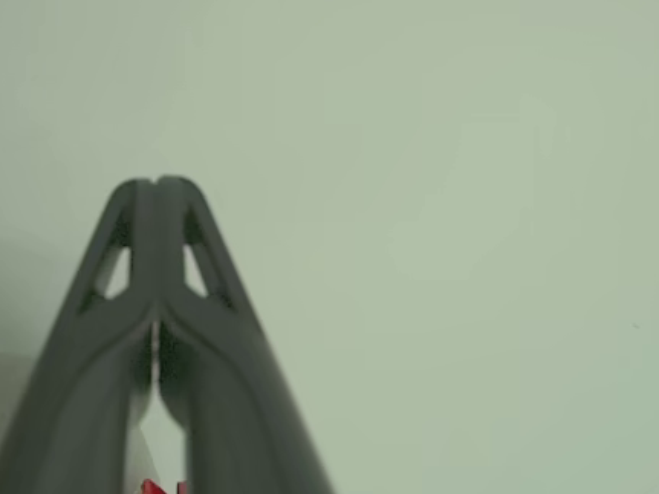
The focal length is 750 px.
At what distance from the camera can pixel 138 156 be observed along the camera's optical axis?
26.00 inches

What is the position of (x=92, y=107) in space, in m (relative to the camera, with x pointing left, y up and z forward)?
(0.204, 0.120, 0.626)

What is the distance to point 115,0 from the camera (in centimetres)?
55.8

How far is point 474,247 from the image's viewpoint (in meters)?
0.720

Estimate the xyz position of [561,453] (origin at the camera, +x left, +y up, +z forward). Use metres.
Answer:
(-0.224, -0.205, 0.861)

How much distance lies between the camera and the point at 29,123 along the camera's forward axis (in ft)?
2.081

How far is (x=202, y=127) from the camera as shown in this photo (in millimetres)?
649

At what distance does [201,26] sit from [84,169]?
0.190 meters

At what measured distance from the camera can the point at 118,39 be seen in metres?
0.582

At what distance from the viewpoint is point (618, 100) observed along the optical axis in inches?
24.89

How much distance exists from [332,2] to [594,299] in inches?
14.59

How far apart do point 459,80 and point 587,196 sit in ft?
0.492

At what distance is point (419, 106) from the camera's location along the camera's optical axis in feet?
2.096

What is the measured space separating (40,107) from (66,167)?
70mm

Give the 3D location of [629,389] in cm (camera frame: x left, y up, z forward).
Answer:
(-27.7, -13.3, 82.8)

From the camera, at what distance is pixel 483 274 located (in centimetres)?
73.8

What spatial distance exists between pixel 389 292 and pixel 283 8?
0.993 feet
